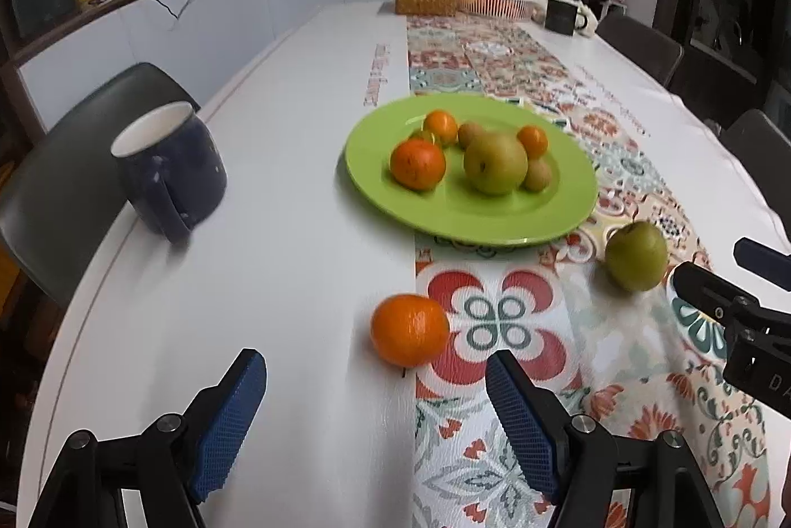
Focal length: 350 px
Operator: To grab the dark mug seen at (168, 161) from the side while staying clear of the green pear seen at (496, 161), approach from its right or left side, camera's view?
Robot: left
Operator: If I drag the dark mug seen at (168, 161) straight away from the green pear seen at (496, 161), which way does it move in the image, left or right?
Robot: left
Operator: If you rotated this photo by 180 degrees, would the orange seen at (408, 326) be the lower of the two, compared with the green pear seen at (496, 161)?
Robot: no
